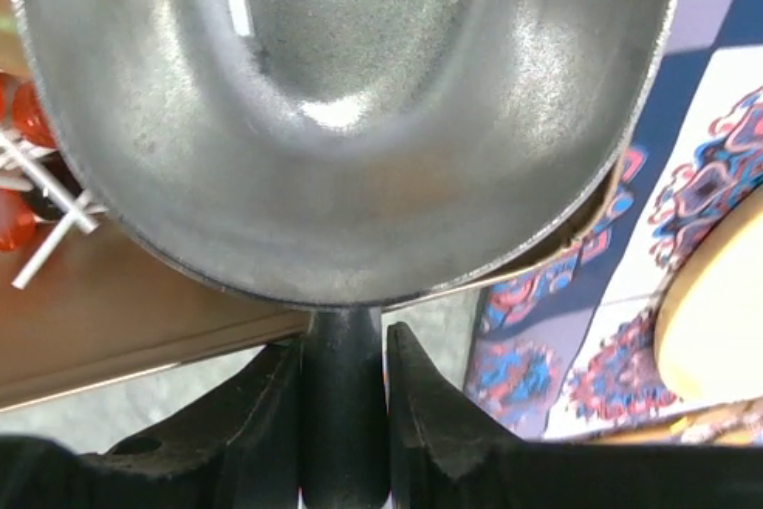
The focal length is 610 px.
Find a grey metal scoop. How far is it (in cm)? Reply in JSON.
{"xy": [369, 150], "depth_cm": 11.8}
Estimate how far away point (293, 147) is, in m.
0.117
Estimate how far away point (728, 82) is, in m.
0.184
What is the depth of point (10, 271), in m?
0.148
